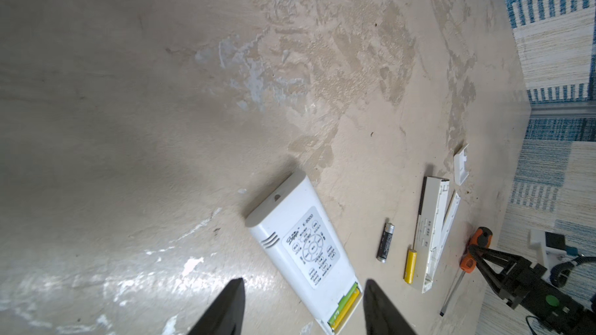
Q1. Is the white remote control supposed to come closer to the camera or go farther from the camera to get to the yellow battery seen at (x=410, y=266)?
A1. Farther.

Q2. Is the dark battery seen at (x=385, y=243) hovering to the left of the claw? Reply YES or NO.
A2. NO.

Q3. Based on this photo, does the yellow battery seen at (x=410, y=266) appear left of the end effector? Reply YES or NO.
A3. NO.

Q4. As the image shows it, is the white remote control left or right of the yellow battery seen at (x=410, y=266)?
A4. Left.

